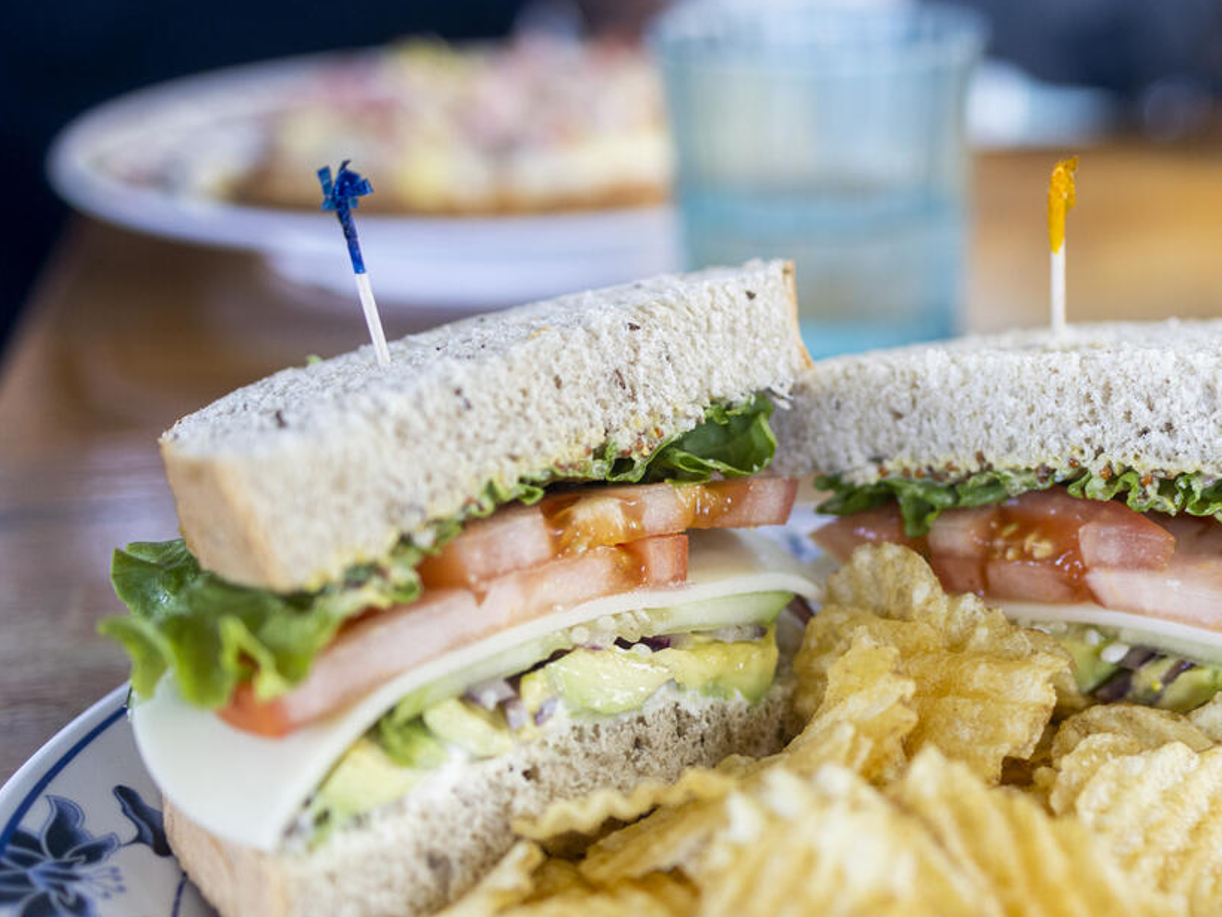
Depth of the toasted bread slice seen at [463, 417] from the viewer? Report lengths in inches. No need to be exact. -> 13 in
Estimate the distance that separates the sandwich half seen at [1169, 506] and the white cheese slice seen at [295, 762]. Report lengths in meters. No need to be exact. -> 0.15 m
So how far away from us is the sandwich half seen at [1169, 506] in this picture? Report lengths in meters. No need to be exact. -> 0.37 m
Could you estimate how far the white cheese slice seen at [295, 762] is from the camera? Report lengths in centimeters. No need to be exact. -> 31 cm
